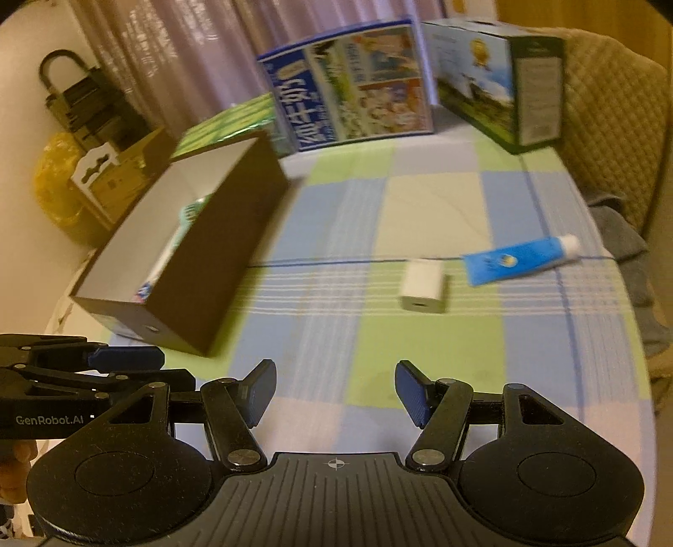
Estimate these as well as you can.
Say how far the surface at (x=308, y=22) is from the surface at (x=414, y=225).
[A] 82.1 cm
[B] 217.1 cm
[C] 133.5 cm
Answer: [C] 133.5 cm
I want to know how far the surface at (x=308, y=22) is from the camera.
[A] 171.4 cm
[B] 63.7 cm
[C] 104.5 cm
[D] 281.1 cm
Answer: [C] 104.5 cm
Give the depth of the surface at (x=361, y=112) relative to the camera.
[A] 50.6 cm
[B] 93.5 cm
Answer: [A] 50.6 cm
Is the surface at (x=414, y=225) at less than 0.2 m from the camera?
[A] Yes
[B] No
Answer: [B] No
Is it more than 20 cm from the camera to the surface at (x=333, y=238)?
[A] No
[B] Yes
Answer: [B] Yes
